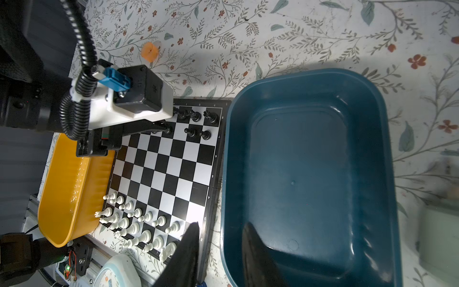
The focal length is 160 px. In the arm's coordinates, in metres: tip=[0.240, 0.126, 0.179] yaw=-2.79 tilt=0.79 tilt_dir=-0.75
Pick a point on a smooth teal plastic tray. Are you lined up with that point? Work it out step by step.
Smooth teal plastic tray: pixel (310, 174)
Going straight down, the gripper lands at: (265, 198)
Error right in the picture: about 0.064 m
Error up in the picture: about 0.033 m
Picture right, in the arm's axes = (cos(yaw), sin(yaw)) = (cos(-2.79), sin(-2.79)) = (-0.939, -0.344)
Picture up, in the arm's axes = (-sin(yaw), cos(yaw)) = (0.344, -0.939)
Move = error right * picture right + error up * picture up = 0.064 * (-0.939, -0.344) + 0.033 * (0.344, -0.939) = (-0.049, -0.053) m
Goal = tip + move = (0.240, 0.126) + (-0.049, -0.053) = (0.191, 0.073) m
Length of the move = sqrt((-0.049)^2 + (-0.053)^2) = 0.072 m
Lined up (within 0.02 m)? 0.072 >= 0.02, so no
